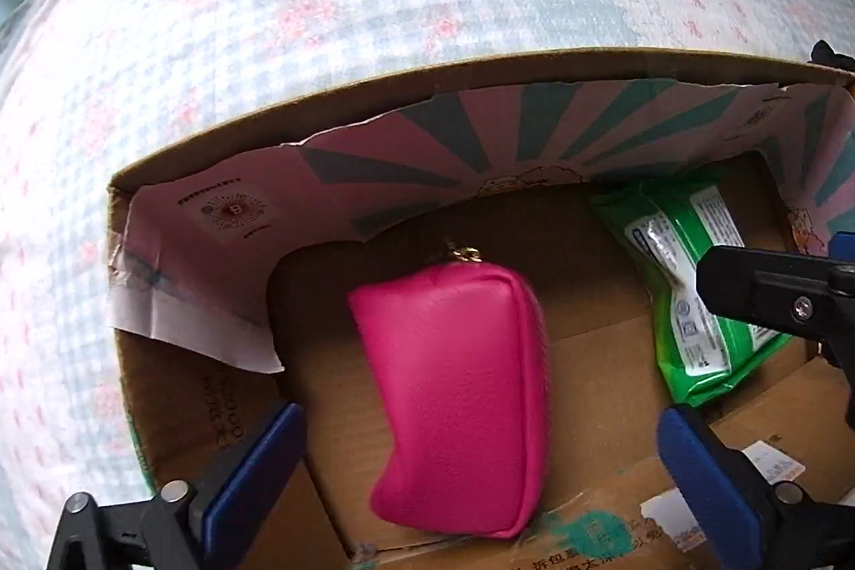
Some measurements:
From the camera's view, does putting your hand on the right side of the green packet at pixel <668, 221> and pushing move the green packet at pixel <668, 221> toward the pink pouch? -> yes
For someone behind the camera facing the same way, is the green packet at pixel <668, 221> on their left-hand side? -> no
